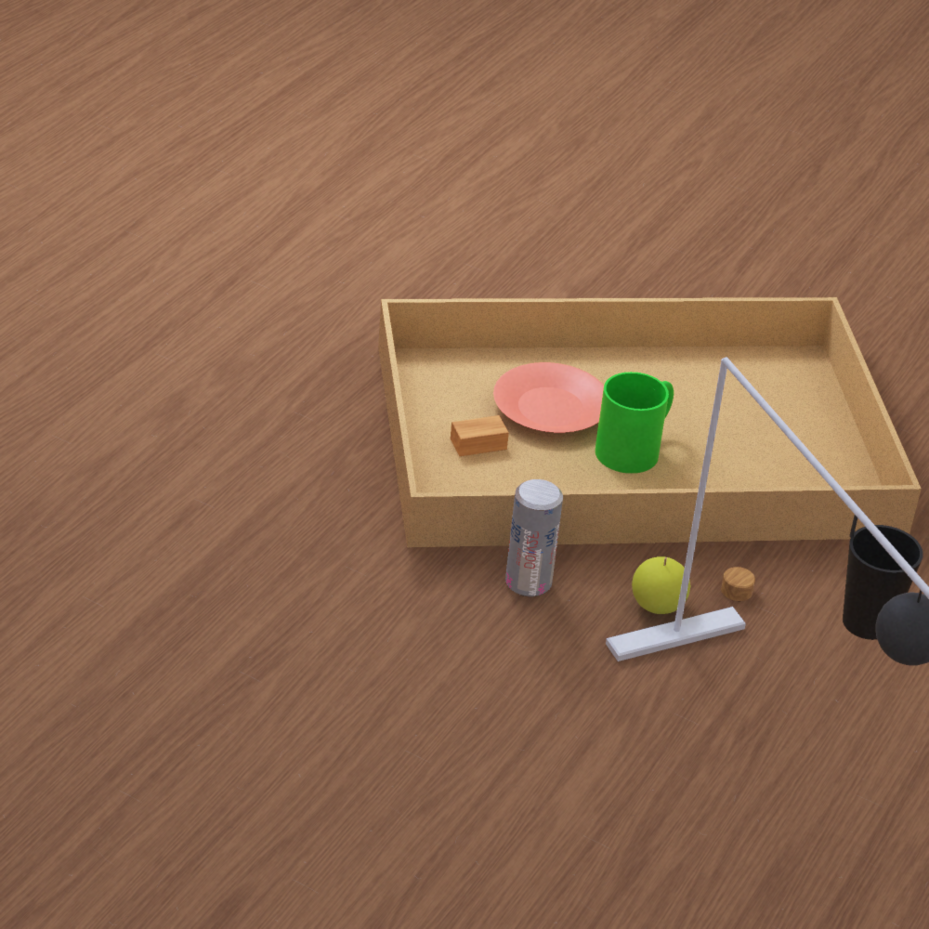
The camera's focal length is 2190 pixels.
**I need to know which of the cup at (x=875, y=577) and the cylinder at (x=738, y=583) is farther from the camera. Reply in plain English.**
Between the cup at (x=875, y=577) and the cylinder at (x=738, y=583), the one lying at greater depth is the cylinder.

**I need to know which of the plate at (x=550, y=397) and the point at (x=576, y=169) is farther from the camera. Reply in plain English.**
Between the plate at (x=550, y=397) and the point at (x=576, y=169), the one lying at greater depth is the point at (x=576, y=169).

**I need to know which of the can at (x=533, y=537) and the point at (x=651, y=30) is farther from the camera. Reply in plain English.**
Between the can at (x=533, y=537) and the point at (x=651, y=30), the one lying at greater depth is the point at (x=651, y=30).

